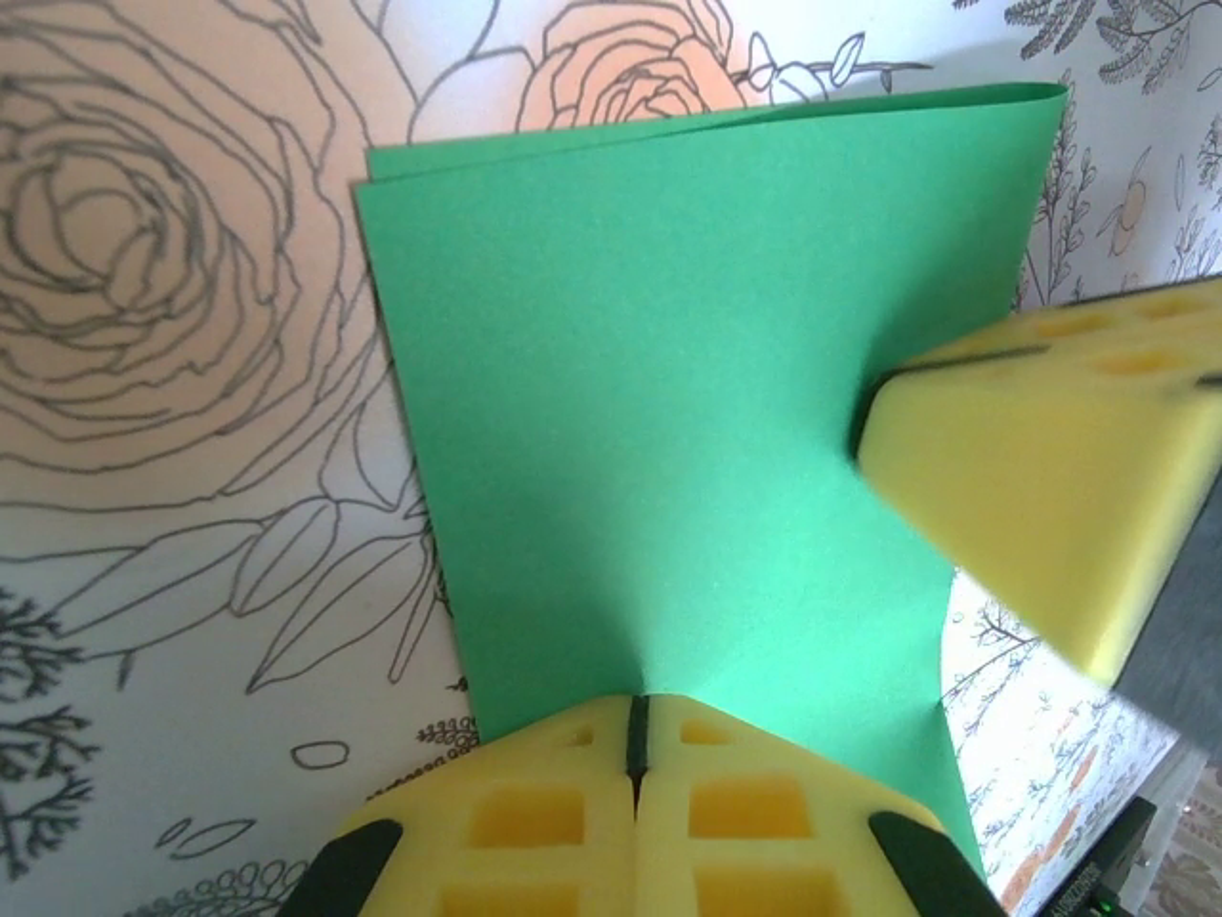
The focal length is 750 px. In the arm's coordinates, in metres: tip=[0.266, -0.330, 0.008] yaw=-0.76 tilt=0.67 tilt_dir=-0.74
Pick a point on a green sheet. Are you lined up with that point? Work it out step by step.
Green sheet: at (642, 316)
Spot straight below the gripper: (629, 730)
Gap right in the image: about 0.001 m
Gap up in the image: about 0.052 m
Image right, in the arm's axes = (cos(yaw), sin(yaw)) = (cos(-0.76), sin(-0.76)) = (0.725, -0.689)
Image up, in the arm's axes = (-sin(yaw), cos(yaw)) = (0.689, 0.725)
Move = gap right * image right + gap up * image up = 0.001 * (0.725, -0.689) + 0.052 * (0.689, 0.725) = (0.037, 0.037) m
Target = tip + move = (0.266, -0.330) + (0.037, 0.037) = (0.303, -0.293) m
Distance to move = sqrt(0.037^2 + 0.037^2) = 0.052 m
Lined up (within 0.02 m)? 0.052 >= 0.02, so no
